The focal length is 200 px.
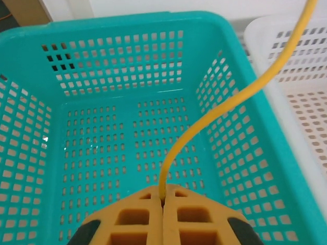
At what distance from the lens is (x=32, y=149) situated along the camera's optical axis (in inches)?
9.09

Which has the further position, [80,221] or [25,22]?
[25,22]

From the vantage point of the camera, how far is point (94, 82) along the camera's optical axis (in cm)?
28.0

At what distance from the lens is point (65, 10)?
0.299 m

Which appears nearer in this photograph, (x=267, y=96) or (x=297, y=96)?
(x=267, y=96)

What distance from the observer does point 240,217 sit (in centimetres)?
6.5

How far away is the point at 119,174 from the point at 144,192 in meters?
0.172

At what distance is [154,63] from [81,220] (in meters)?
0.206

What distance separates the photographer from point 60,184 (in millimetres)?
239

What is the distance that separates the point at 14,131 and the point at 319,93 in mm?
405

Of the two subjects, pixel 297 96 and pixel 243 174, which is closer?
pixel 243 174

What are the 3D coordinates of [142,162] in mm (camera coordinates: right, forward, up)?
(-26, 252, -50)

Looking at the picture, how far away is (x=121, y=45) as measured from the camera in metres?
0.242

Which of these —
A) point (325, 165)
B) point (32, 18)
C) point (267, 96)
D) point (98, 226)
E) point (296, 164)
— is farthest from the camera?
point (32, 18)

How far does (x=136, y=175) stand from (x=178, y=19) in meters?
0.188

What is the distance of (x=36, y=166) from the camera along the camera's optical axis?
0.226 meters

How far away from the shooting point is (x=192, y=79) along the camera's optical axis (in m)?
0.281

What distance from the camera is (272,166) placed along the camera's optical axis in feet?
0.520

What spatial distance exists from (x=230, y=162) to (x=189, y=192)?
14.4 cm

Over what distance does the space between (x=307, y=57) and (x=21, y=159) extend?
36.7cm

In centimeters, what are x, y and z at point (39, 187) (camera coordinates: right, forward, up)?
(-13.8, 22.3, -7.3)

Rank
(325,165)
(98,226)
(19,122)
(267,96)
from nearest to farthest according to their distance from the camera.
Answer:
(98,226), (267,96), (19,122), (325,165)

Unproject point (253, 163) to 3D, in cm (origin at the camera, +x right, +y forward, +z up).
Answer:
(7.9, 17.9, -3.6)
